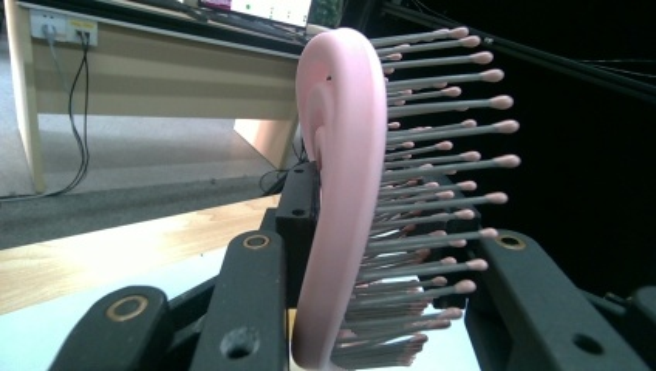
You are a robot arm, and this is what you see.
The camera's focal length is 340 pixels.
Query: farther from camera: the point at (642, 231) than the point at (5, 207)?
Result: No.
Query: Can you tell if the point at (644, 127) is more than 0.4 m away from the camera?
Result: Yes.
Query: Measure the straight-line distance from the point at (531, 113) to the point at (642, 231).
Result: Just about 0.433 m.
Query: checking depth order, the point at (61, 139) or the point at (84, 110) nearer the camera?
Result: It's the point at (84, 110).
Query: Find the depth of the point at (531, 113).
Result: 1.041 m or so.
